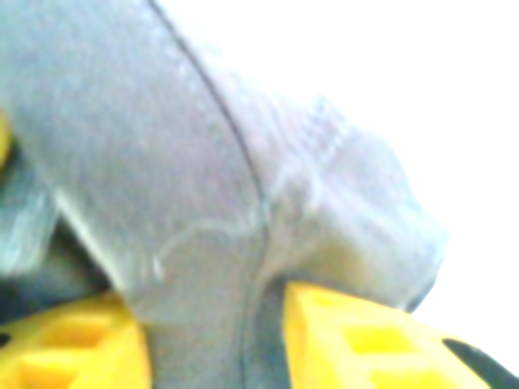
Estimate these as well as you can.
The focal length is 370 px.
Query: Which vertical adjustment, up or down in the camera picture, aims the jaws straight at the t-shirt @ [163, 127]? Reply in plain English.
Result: For the fingers to point right at the t-shirt @ [163, 127], the wrist-cam view says move up.
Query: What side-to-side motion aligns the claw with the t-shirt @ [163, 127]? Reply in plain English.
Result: For the fingers to line up with the t-shirt @ [163, 127], the hand should shift 10 mm to the left.
